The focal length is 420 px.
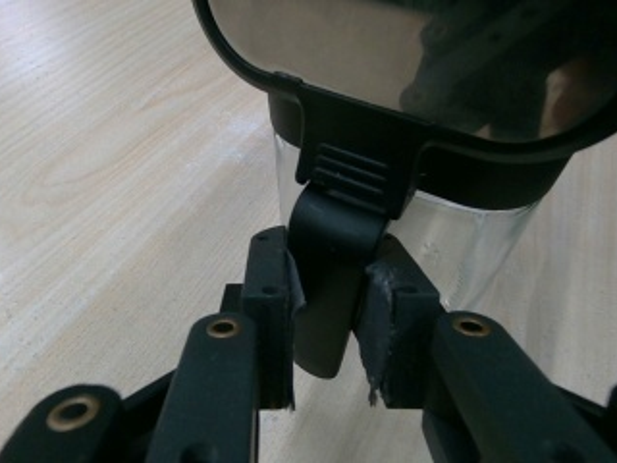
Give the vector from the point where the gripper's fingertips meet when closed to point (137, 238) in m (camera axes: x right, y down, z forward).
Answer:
(-0.077, -0.005, 0.062)

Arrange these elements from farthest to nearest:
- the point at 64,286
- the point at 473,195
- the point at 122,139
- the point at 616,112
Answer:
the point at 122,139, the point at 64,286, the point at 473,195, the point at 616,112

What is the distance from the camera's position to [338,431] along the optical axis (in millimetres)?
128

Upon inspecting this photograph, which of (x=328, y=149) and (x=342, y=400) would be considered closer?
(x=328, y=149)

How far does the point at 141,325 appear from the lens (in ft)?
0.492

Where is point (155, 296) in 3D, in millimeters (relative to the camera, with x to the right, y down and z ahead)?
(-59, 25, 158)

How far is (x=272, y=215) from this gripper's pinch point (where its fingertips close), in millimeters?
76

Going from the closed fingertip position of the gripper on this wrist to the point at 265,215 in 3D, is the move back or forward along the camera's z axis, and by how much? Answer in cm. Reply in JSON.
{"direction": "forward", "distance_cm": 7.1}

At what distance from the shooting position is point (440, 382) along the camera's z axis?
68mm

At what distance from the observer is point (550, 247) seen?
17.4 cm

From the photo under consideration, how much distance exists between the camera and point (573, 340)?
149mm

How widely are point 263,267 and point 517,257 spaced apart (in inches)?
5.07

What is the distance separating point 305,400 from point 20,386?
96mm

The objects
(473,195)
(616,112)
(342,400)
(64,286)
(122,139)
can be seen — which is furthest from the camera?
(122,139)

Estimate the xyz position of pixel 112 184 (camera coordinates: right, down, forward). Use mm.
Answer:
(-94, -23, 197)

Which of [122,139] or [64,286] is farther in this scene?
[122,139]

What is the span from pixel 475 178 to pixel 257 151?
15.2 cm

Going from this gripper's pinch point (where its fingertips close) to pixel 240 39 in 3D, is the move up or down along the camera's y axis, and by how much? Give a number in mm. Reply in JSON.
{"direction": "up", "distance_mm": 39}

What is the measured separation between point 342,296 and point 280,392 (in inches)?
0.85

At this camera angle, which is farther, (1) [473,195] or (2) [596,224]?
(2) [596,224]

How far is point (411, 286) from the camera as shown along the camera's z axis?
0.073 meters

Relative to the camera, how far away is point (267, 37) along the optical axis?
6.7 centimetres

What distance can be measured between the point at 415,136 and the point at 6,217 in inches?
7.61

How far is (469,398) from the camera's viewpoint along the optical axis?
5.6 centimetres

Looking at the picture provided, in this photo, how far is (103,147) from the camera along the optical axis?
0.214 metres

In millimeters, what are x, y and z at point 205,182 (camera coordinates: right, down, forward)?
(-49, -23, 198)

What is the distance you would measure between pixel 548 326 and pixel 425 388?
0.101 m
